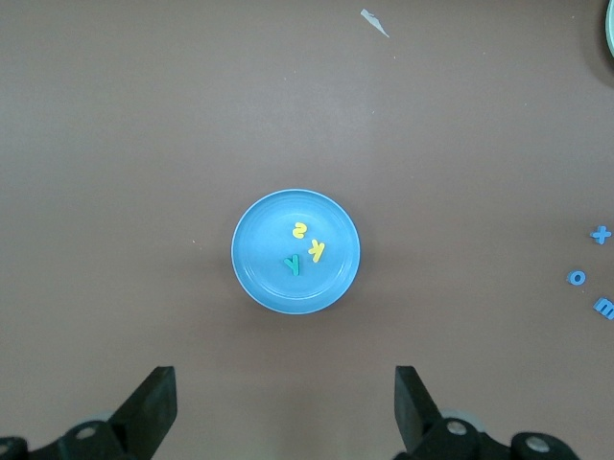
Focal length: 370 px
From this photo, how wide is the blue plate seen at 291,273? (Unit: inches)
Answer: around 7.7 inches
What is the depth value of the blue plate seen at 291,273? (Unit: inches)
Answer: around 23.5 inches
